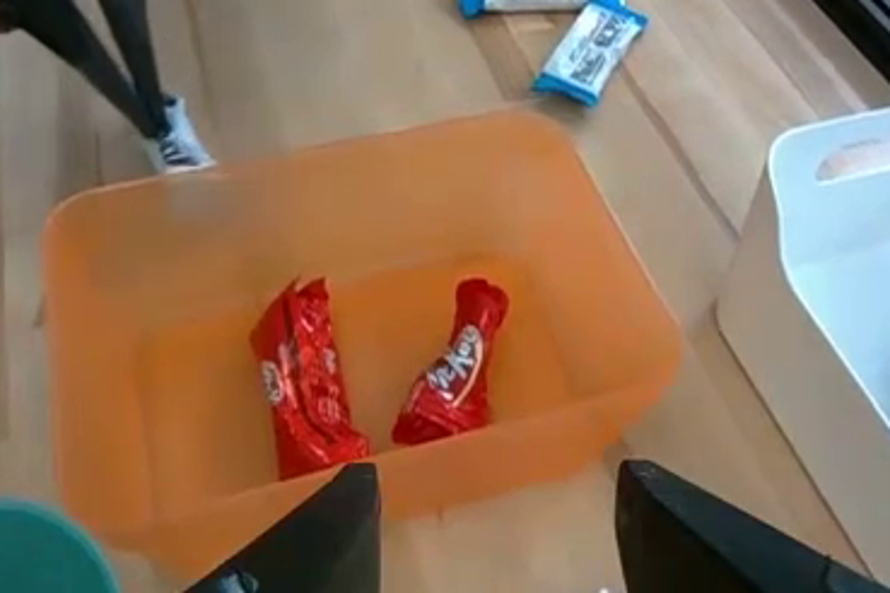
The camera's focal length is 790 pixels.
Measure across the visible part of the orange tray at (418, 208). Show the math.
Actual size ≈ 18.5 cm
Opposite edges: (54, 402), (646, 277)
Size in pixels = √((646 − 54)² + (402 − 277)²) = 605 px
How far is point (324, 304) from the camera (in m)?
0.30
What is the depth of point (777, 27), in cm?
43.8
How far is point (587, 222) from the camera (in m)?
0.28
